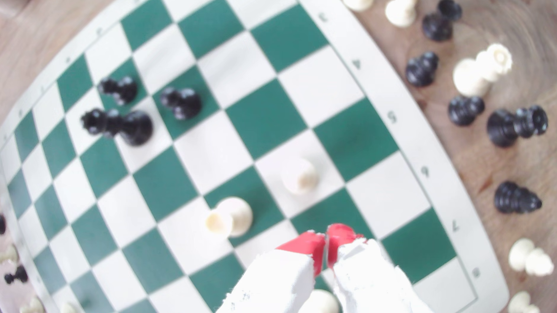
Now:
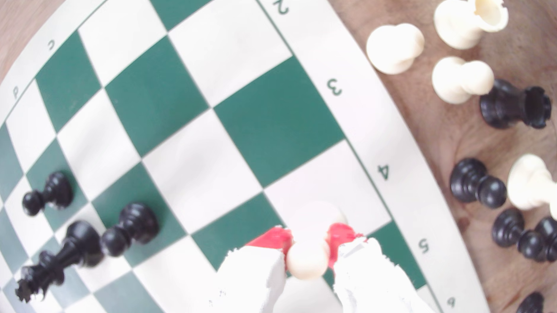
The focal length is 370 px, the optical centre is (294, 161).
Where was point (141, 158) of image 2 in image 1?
[196, 61]
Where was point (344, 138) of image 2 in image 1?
[328, 44]
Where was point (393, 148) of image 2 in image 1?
[361, 50]
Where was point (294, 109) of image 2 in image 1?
[297, 29]
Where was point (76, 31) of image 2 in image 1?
out of view
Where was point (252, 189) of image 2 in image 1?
[269, 76]
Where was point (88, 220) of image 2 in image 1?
[145, 110]
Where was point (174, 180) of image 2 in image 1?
[217, 73]
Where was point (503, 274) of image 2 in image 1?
[468, 155]
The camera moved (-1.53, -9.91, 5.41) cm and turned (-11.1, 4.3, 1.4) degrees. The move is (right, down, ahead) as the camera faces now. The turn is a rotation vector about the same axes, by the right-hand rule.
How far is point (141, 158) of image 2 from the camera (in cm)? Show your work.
In image 1: (196, 61)
Lens distortion: too large to triangulate
Depth by eye ≈ 14.0 cm
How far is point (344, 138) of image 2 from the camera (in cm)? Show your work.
In image 1: (328, 44)
Lens distortion: too large to triangulate
Depth by eye ≈ 13.6 cm
